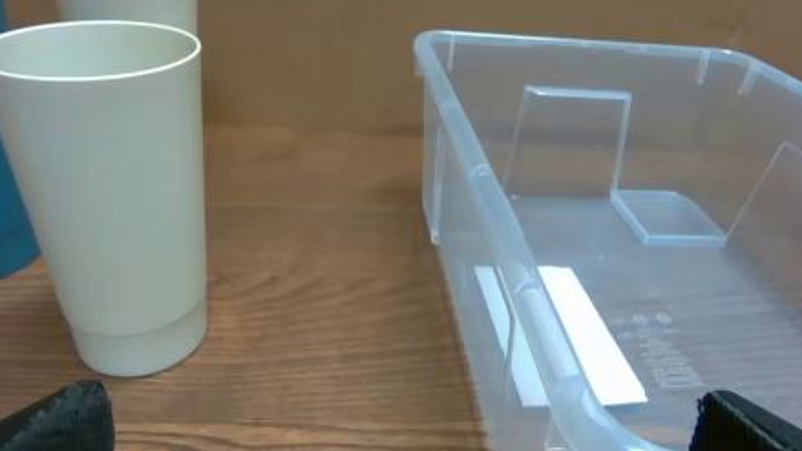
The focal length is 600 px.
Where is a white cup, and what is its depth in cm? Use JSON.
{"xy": [90, 81], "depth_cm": 22.3}
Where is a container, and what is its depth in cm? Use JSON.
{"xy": [647, 170], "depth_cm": 51.4}
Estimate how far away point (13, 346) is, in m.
0.32
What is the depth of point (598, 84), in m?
0.47
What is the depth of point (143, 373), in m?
0.31
